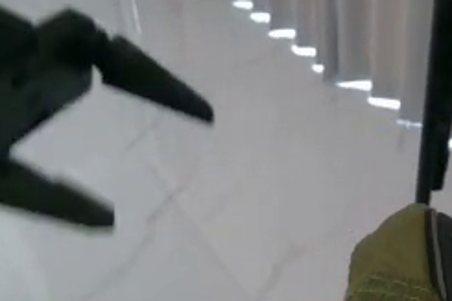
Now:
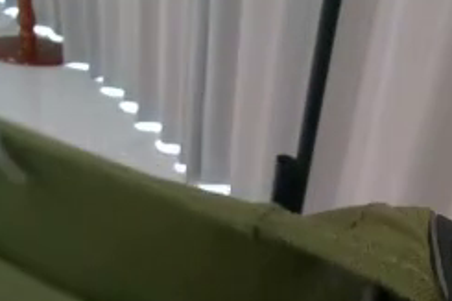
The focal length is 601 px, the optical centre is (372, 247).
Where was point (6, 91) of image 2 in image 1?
[152, 14]
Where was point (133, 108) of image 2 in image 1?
[265, 17]
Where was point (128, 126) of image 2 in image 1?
[262, 35]
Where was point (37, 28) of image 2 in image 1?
out of view
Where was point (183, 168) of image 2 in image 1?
[321, 69]
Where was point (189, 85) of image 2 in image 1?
out of view
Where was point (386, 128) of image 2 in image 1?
out of view
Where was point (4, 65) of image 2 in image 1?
out of view
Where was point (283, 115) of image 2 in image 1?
out of view
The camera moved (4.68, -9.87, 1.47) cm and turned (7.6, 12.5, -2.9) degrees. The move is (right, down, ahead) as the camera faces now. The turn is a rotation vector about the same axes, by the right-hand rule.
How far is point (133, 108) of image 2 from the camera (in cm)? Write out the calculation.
Match in image 1: (265, 17)
Lens distortion: small
With the camera's turn undone = (265, 17) rotated by (-7.6, -12.5, 2.9) degrees = (140, 85)
Shift in y = 85 - 108 = -23 px
Pixels from centre = 85 - 247 = -162 px
Depth = (focal length × move down - pixels from centre × move ahead) / shift = (601 × (-9.87) - (-162) × 1.47) / (-23) = (-5931.87 - (-238.14)) / (-23) = -5693.73 / (-23) = 247.6 cm
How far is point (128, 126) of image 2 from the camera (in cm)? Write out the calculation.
Match in image 1: (262, 35)
Lens distortion: small
With the camera's turn undone = (262, 35) rotated by (-7.6, -12.5, 2.9) degrees = (135, 102)
Shift in y = 102 - 126 = -24 px
Pixels from centre = 102 - 247 = -145 px
Depth = (focal length × move down - pixels from centre × move ahead) / shift = (601 × (-9.87) - (-145) × 1.47) / (-24) = (-5931.87 - (-213.15)) / (-24) = -5718.72 / (-24) = 238.3 cm
